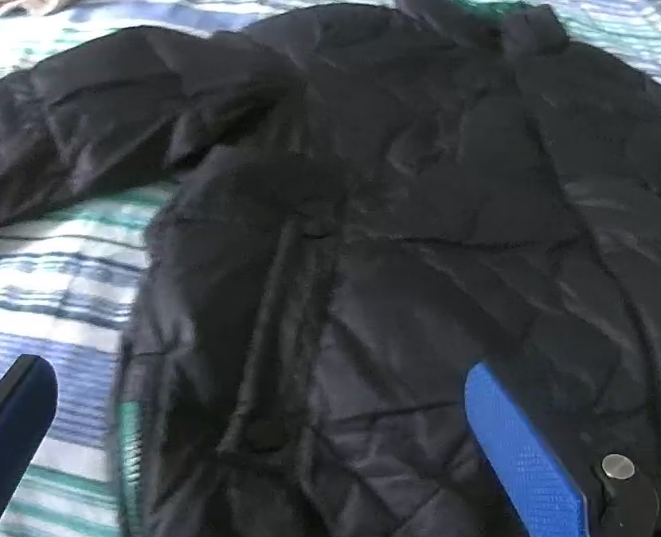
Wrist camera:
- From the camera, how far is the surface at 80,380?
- About 8 inches
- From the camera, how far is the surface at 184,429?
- About 7 inches
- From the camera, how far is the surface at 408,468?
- About 7 inches
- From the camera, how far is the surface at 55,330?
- About 9 inches
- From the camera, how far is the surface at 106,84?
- About 13 inches
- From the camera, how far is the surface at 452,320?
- About 9 inches
